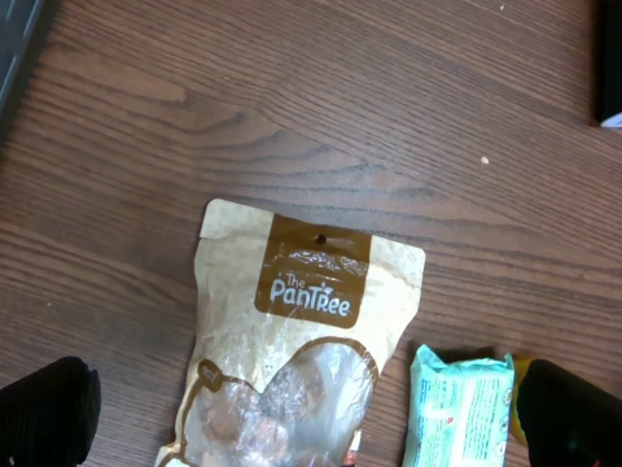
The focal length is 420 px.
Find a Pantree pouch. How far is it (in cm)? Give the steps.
Location: (310, 287)
Edges: (197, 334), (379, 369)
Size in pixels = sqrt((379 - 197)**2 + (369 - 334)**2) = 185 px
Actual size ~ 12.6 cm
Distance from the camera = focal length * actual size / size in pixels = 420 * 12.6 / 185 = 28.6 cm
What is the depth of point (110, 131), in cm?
27.6
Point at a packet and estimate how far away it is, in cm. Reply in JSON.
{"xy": [463, 391], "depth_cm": 28.9}
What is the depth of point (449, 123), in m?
0.31
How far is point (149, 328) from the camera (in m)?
0.29
